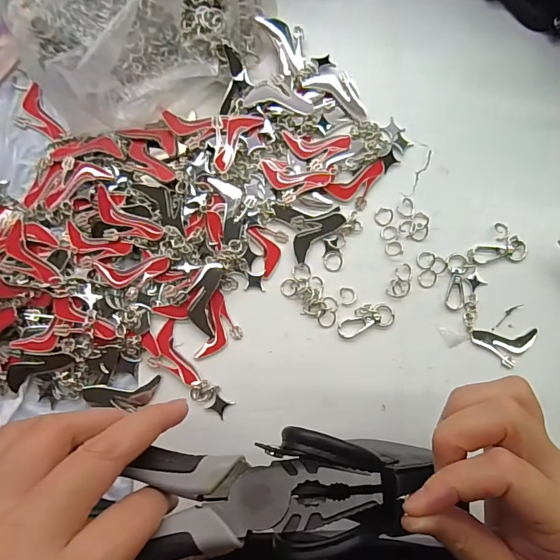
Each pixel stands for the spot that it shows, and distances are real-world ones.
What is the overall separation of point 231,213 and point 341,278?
0.279ft

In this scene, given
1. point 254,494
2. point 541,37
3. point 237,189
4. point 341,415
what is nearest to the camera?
point 254,494

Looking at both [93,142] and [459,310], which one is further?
[93,142]

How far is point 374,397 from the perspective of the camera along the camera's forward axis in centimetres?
26.9

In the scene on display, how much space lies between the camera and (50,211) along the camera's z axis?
0.301m

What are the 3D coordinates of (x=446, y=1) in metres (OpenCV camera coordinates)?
(0.128, -0.203, 0.343)

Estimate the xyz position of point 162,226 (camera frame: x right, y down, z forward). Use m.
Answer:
(-0.073, -0.030, 0.291)

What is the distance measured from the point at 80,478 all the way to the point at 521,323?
0.278 m

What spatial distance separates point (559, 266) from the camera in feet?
0.924

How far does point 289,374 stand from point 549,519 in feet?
0.560

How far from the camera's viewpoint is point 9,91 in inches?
12.85

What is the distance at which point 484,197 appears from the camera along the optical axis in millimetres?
304

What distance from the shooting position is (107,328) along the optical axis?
0.276 m

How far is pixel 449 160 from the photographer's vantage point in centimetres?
30.9

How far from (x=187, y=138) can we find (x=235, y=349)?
0.466ft

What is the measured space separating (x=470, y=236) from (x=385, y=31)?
16.4 centimetres

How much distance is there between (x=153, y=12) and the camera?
316mm

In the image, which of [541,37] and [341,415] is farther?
[541,37]

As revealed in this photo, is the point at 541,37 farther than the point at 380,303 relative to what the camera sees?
Yes

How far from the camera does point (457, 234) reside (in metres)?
0.295

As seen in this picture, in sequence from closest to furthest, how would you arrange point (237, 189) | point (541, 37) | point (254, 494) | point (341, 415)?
point (254, 494), point (341, 415), point (237, 189), point (541, 37)

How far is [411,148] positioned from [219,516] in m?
0.270

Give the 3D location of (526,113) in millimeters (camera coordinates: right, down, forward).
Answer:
(186, -121, 321)
